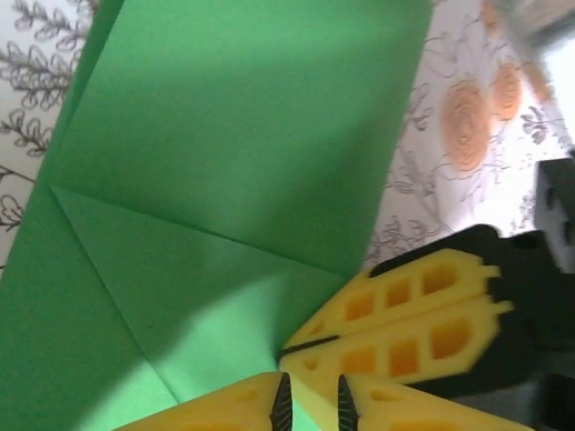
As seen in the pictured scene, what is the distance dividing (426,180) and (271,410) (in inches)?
4.79

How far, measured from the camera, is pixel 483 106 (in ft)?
0.625

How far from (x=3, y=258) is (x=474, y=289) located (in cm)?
10.0

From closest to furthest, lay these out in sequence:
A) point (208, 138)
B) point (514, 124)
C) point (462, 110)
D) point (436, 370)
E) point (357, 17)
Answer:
point (436, 370), point (208, 138), point (357, 17), point (462, 110), point (514, 124)

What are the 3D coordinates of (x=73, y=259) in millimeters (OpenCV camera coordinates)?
(-45, 9, 92)

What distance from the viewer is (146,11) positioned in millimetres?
98

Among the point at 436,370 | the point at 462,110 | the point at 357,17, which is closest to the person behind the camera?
the point at 436,370

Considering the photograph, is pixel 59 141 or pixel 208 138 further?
pixel 208 138

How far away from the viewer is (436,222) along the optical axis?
17.5 centimetres

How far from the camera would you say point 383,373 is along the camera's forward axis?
0.098 meters

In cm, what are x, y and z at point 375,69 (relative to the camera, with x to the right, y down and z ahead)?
(2.9, -4.9, 14.5)

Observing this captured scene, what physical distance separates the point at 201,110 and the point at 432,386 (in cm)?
8.2

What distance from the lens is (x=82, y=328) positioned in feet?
0.309

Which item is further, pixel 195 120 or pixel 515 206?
pixel 515 206

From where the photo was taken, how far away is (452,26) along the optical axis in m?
0.171

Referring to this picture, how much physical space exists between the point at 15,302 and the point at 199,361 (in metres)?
0.045

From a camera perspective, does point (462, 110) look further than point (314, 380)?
Yes

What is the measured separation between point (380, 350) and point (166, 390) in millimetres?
54

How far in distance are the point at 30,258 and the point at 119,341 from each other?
2.7cm

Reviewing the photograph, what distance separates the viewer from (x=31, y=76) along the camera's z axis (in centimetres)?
8.6

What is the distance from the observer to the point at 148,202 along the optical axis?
0.101 meters

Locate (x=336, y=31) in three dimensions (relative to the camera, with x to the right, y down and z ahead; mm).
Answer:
(15, -56, 133)

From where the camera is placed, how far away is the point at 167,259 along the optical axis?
105mm
